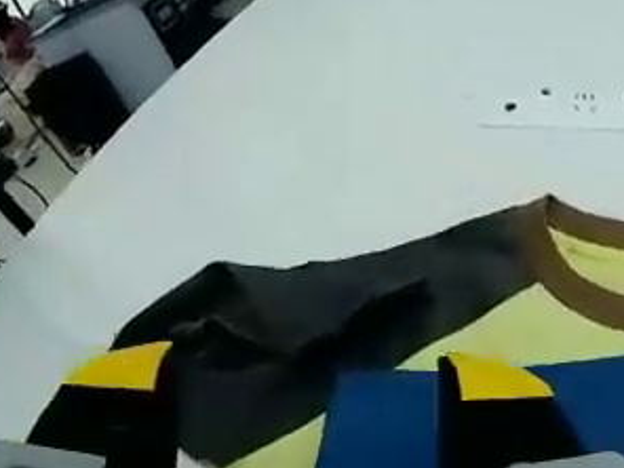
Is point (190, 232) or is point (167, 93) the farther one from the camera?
point (167, 93)

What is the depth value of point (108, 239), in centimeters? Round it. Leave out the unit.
39

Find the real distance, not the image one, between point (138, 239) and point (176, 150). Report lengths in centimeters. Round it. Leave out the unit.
12

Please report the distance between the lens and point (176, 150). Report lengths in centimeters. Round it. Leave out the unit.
45

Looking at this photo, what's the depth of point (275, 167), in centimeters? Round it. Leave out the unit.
37

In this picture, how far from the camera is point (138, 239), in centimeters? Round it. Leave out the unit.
37

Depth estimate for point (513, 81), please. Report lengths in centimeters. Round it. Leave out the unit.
33

